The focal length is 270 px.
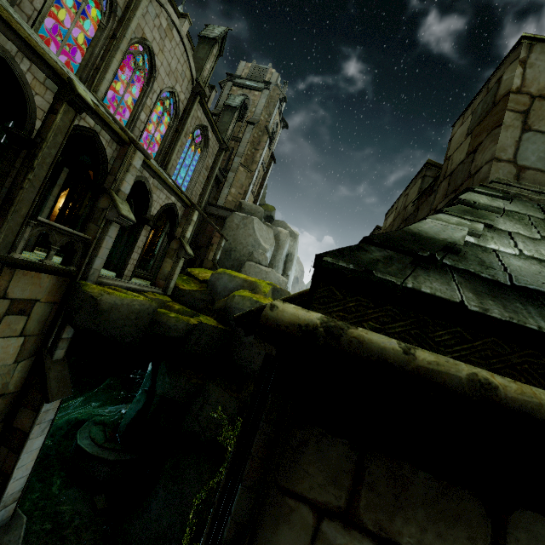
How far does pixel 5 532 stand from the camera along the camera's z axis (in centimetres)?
903

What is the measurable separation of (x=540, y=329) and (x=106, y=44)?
1684 centimetres

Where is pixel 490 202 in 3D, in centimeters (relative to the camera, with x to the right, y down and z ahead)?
(167, -54, 210)

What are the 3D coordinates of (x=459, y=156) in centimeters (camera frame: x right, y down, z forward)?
(246, -153, 359)

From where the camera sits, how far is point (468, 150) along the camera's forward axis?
3.32 meters

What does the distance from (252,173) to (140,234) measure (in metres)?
17.0

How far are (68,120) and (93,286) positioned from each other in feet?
17.5

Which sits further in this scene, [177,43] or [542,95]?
[177,43]

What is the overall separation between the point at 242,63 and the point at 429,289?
37327 millimetres

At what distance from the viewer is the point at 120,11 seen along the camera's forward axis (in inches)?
468

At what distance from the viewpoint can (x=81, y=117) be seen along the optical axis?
889 cm

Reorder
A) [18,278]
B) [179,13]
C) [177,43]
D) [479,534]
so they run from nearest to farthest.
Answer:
[479,534]
[18,278]
[177,43]
[179,13]

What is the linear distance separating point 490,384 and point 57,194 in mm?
14459

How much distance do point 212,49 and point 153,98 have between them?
667cm

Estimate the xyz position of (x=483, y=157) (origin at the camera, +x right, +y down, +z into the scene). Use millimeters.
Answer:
(2237, -1216, 2893)

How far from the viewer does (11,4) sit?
28.0 ft

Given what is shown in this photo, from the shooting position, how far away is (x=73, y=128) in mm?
8727

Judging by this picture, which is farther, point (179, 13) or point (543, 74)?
point (179, 13)

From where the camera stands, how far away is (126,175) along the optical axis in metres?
10.6

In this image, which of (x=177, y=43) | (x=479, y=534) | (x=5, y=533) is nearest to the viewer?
(x=479, y=534)

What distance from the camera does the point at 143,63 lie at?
1410cm

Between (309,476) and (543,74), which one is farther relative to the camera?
(543,74)

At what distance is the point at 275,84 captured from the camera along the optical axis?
2891 cm
